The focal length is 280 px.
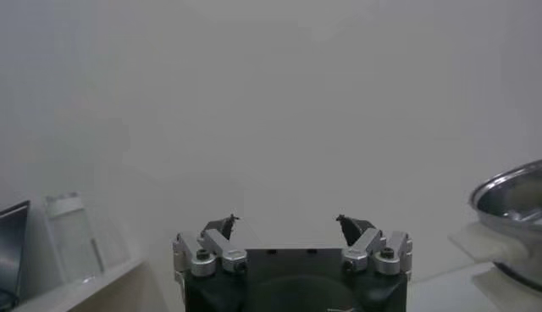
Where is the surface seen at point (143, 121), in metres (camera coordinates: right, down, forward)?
(-0.298, -0.082, 0.641)

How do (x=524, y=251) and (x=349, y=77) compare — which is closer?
(x=524, y=251)

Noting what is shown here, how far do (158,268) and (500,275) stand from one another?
2.116ft

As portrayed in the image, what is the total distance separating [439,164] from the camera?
608 millimetres

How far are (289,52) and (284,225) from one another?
0.383m

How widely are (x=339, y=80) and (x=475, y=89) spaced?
29.0cm

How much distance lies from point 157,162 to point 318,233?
0.406 meters

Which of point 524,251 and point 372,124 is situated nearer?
point 524,251

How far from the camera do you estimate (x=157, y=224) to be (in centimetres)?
65.1

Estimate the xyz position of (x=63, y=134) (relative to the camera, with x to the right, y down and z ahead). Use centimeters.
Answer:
(-49.6, -5.4, 65.3)

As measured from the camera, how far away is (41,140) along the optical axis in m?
0.656

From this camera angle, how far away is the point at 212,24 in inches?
24.31

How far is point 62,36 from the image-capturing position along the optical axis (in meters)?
0.640

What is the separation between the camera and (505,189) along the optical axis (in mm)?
397

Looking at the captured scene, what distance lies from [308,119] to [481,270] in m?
0.478

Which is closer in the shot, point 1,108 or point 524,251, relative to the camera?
point 524,251

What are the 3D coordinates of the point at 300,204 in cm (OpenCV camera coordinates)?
(6.3, 10.7, 63.0)

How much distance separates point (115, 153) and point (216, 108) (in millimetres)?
261

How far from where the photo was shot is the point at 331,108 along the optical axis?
61.3cm

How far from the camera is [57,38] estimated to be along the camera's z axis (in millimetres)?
641

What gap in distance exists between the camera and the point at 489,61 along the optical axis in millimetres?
582
